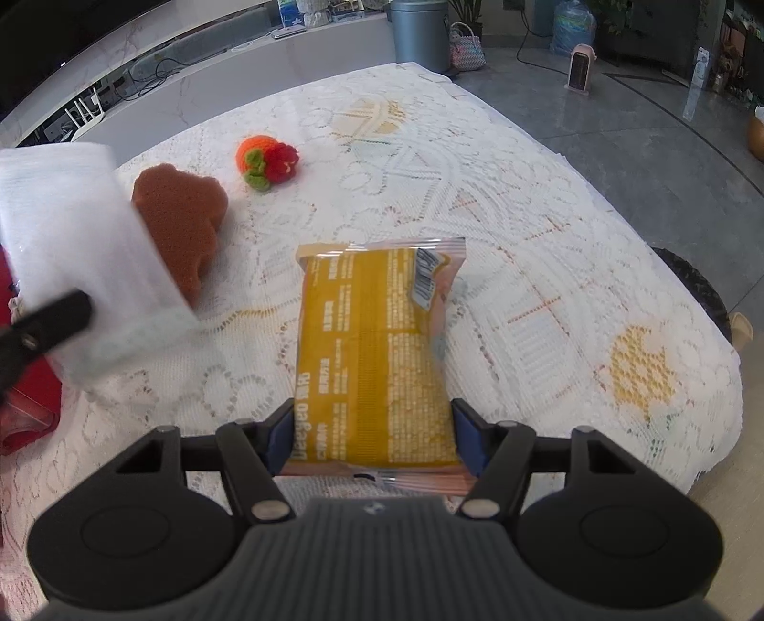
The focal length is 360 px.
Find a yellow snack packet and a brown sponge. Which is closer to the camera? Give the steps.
Yellow snack packet: at (377, 344), depth: about 12.2 cm
Brown sponge: at (183, 224), depth: about 20.6 cm
Depths: 12.2 < 20.6
Closer to the camera: yellow snack packet
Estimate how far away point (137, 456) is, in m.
0.068
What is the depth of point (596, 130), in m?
1.017
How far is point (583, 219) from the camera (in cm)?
22.0
